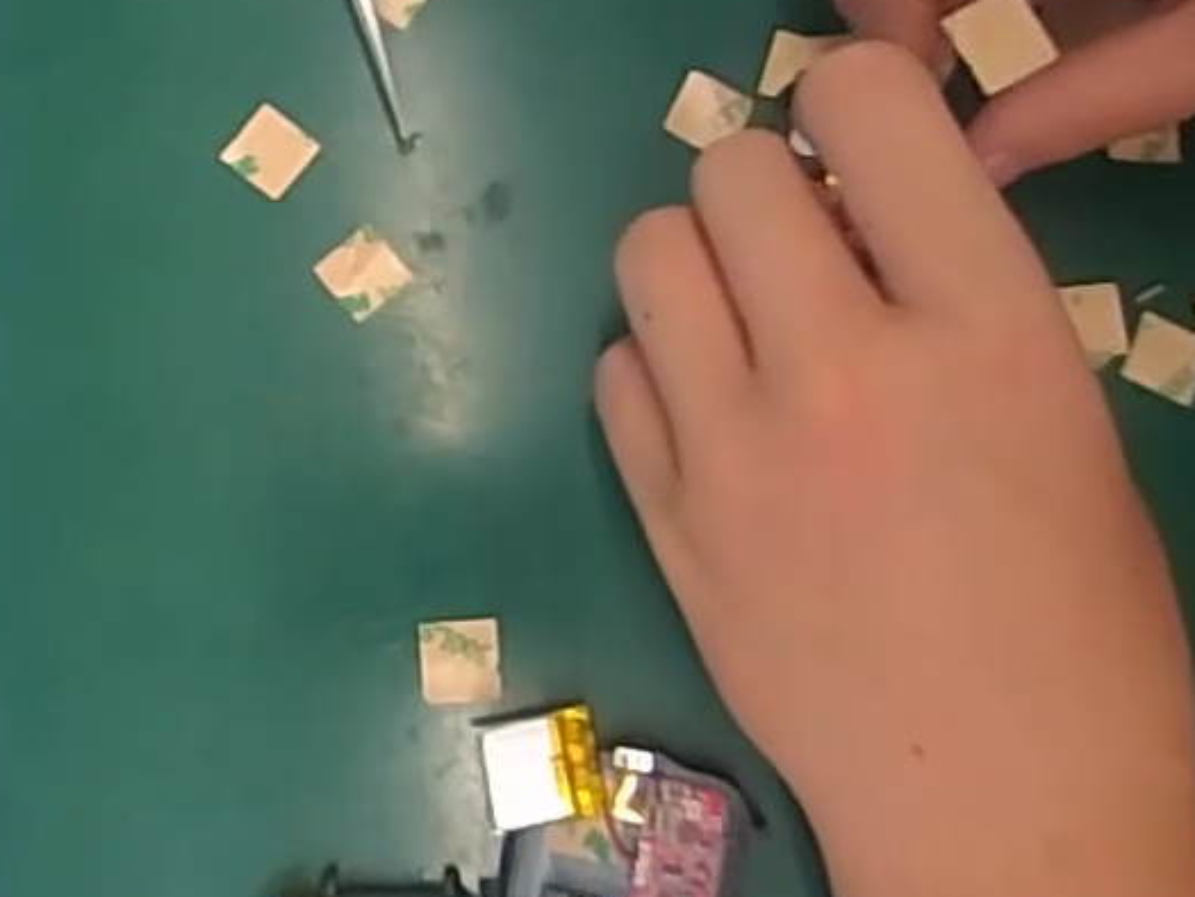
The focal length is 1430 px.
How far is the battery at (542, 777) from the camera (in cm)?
26.5
